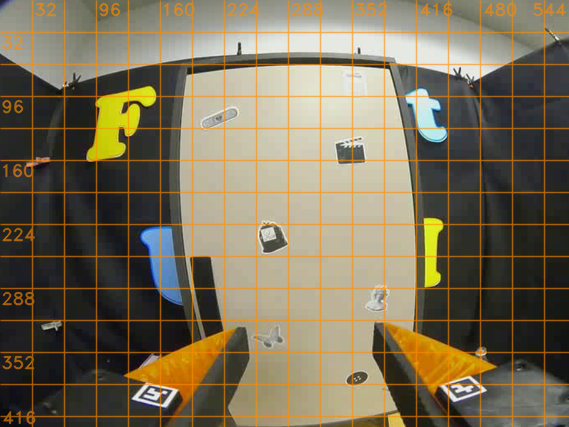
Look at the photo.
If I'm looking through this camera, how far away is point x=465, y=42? 1061 mm.
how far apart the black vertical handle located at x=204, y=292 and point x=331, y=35 1327 mm.
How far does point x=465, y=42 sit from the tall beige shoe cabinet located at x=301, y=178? 1708 mm.
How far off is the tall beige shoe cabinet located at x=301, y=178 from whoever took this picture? 384 mm.
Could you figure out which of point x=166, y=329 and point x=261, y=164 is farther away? Point x=166, y=329.
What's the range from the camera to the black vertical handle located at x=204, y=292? 372 mm.
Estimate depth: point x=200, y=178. 382 mm.
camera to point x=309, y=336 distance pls 376 mm.
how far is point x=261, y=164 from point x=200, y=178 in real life 91 mm.
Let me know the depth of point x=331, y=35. 1023 mm.
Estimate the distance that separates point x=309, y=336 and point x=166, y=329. 674 mm.
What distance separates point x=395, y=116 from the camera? 386 mm.
